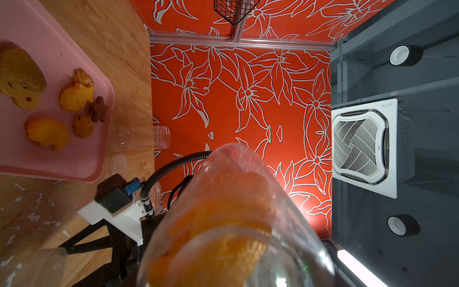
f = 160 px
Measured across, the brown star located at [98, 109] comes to 3.6 centimeters.
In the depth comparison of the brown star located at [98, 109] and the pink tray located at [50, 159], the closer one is the pink tray.
